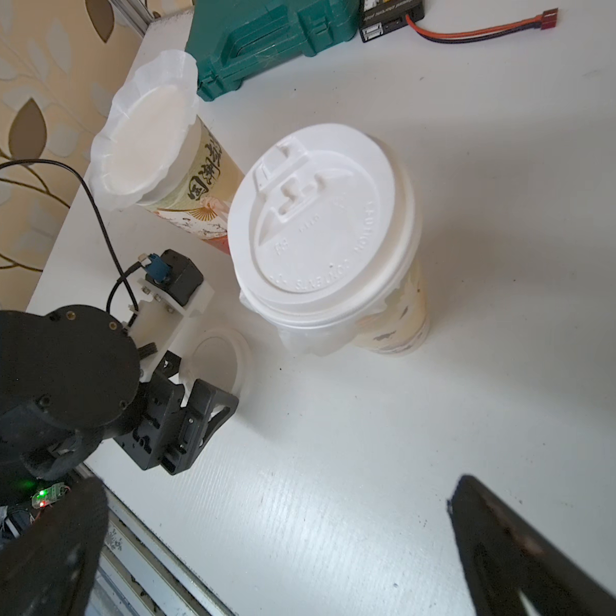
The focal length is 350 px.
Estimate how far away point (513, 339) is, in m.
0.251
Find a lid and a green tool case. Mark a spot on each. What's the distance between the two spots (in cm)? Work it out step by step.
Lid: pixel (314, 199), depth ≈ 15.3 cm
Green tool case: pixel (246, 35), depth ≈ 45.7 cm
Gap across the image ≈ 29.2 cm
Depth gap = 45.7 - 15.3 = 30.4 cm
Total distance = sqrt(gap across the image^2 + depth gap^2) = sqrt(29.2^2 + 30.4^2) = 42.2 cm
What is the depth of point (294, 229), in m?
0.154
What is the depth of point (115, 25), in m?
0.723
